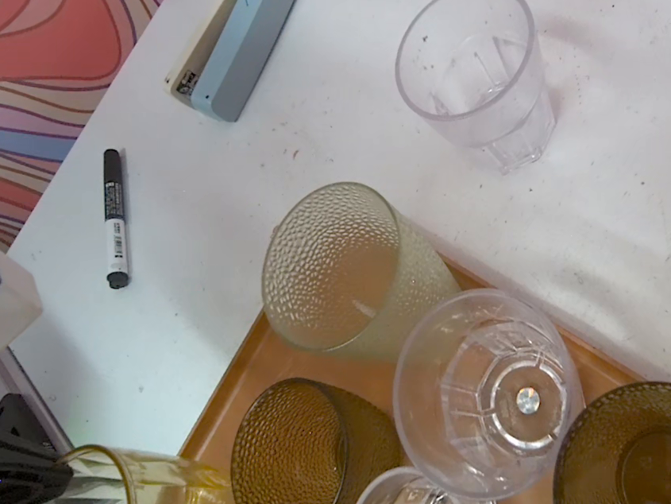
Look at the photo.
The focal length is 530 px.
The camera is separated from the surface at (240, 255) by 46.9cm.
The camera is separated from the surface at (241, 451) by 30.7cm.
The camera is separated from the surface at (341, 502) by 26.8cm.
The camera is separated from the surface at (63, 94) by 70.1cm.
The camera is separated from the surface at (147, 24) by 65.7cm.
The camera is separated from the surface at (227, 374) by 42.4cm.
